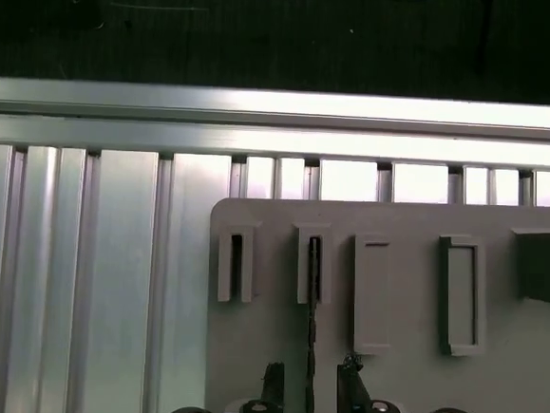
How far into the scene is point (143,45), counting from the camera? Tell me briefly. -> Its depth is about 1061 mm.
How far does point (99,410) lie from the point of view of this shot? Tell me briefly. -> The camera is 194 mm from point (99,410).
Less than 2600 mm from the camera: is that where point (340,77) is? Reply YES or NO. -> YES
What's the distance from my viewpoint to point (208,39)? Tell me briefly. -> Depth: 1063 mm.
